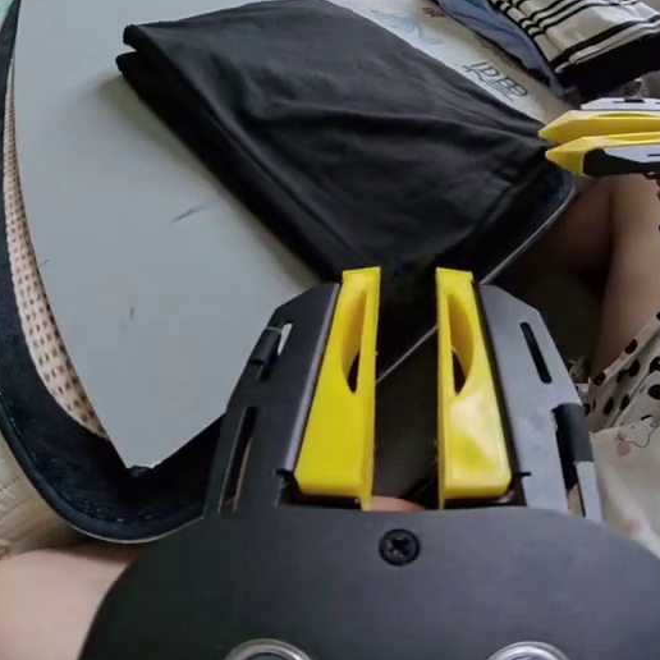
Operator: What distance separates the surface at (189, 292) from the camera?
Robot: 0.242 m.
Operator: Range to the surface at (275, 131)?
Robot: 0.285 m.
Operator: What's the range from the camera to the surface at (384, 205)?
Robot: 0.272 m.
